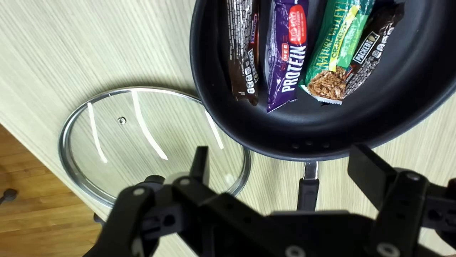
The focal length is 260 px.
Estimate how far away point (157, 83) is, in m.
0.328
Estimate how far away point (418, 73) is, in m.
0.306
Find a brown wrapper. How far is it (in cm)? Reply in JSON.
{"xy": [370, 48], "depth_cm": 27.3}
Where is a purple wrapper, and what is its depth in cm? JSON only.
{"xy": [286, 53], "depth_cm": 27.0}
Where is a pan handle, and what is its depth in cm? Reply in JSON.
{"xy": [308, 194], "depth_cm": 36.9}
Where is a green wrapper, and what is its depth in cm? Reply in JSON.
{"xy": [338, 35], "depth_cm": 26.2}
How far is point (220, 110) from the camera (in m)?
0.294
